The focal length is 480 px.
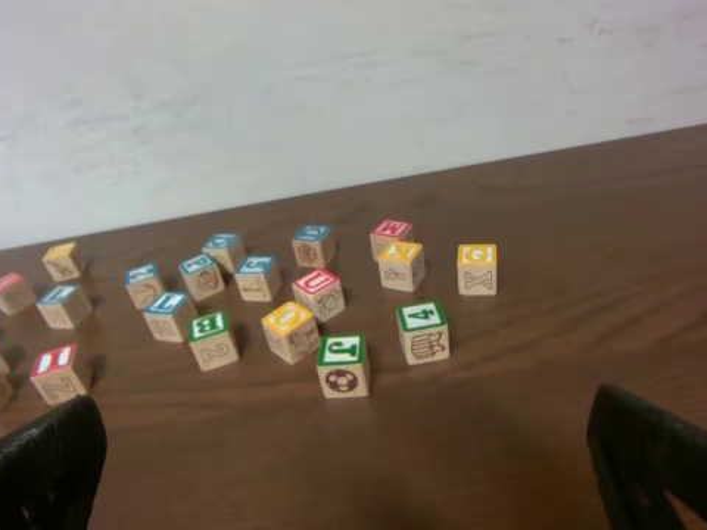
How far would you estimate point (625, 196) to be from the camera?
0.490 metres

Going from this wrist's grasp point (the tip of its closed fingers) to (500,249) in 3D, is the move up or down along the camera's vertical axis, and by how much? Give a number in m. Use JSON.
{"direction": "up", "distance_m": 0.049}

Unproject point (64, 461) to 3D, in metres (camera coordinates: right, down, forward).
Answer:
(-0.048, 0.032, 0.077)

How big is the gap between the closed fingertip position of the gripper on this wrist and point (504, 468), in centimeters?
20.3

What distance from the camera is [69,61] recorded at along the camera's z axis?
522mm

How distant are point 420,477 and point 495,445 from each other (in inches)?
1.87

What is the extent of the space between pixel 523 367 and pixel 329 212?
313mm

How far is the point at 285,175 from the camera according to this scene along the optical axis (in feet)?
2.013

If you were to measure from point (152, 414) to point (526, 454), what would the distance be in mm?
249

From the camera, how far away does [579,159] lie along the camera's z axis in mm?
581

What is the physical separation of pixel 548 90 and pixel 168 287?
19.59 inches

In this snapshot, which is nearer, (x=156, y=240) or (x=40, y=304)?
(x=40, y=304)

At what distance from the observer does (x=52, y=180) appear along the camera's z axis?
591mm

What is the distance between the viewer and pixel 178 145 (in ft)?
1.904

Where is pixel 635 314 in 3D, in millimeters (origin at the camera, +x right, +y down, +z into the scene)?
(201, 35, 345)

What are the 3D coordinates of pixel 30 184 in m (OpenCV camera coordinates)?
(-0.413, -0.102, 0.591)

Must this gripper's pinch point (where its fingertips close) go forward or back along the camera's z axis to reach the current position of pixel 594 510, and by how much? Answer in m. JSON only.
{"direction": "forward", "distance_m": 0.142}

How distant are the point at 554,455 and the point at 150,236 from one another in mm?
512

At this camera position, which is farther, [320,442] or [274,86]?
[274,86]

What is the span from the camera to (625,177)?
0.524m

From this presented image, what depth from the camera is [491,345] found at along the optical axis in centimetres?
34.2

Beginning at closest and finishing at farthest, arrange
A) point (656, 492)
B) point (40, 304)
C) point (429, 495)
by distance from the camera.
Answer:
1. point (656, 492)
2. point (429, 495)
3. point (40, 304)

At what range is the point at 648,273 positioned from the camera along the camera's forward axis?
0.381 metres

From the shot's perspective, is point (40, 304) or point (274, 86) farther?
point (274, 86)

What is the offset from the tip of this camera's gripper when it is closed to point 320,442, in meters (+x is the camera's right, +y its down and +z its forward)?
(-0.017, 0.075, 0.200)

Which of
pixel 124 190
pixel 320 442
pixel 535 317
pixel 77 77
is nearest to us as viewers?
pixel 320 442

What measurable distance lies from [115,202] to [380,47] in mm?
387
